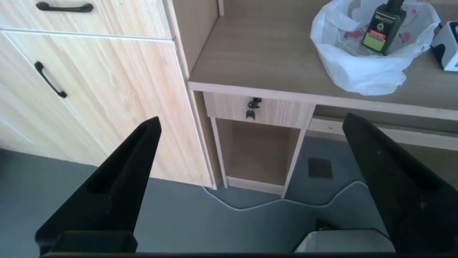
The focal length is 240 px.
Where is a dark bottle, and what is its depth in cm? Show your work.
Pixel: (388, 18)
Edges: (372, 17), (398, 30)
Apparent span = √((398 - 372)² + (30 - 17)²) = 29 px
Real span ≈ 6.7 cm
Distance = focal length × real span / apparent span = 240 × 6.7 / 29 = 55.4 cm
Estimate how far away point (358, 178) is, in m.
1.130
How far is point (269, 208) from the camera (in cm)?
106.8
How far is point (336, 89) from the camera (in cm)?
54.3
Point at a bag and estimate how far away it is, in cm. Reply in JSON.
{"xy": [366, 72], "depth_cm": 49.4}
